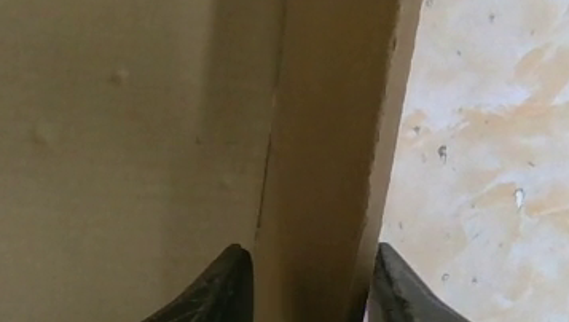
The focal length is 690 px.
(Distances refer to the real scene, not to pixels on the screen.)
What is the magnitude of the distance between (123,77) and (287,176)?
4.4 cm

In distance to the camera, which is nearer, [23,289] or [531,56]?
[23,289]

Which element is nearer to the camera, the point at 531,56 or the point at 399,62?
the point at 399,62

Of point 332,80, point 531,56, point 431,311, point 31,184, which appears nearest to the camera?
point 431,311

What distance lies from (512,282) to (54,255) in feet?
0.424

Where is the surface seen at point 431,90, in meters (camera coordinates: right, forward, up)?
(0.039, 0.183, 0.019)

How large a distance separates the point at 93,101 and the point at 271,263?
0.180 ft

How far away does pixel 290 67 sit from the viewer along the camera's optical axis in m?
0.158

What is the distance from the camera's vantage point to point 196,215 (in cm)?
17.1

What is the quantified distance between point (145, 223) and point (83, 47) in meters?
0.044

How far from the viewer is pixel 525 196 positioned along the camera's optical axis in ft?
0.652

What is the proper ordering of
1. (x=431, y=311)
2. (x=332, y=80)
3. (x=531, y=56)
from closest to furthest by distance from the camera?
1. (x=431, y=311)
2. (x=332, y=80)
3. (x=531, y=56)

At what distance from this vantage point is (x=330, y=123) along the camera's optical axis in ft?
0.444

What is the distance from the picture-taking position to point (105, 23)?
15.6 centimetres

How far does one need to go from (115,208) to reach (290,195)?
0.141ft

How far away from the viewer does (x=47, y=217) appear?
16.1 cm

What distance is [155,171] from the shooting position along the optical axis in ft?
0.543

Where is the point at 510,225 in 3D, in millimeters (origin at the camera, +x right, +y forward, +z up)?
(67, 199, -19)

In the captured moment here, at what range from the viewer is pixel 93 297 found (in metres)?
0.168

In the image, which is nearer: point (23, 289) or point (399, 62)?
point (399, 62)

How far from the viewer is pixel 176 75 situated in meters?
0.162

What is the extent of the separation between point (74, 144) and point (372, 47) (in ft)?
0.249

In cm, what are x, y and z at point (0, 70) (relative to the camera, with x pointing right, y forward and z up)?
(-6.1, 15.2, 1.9)
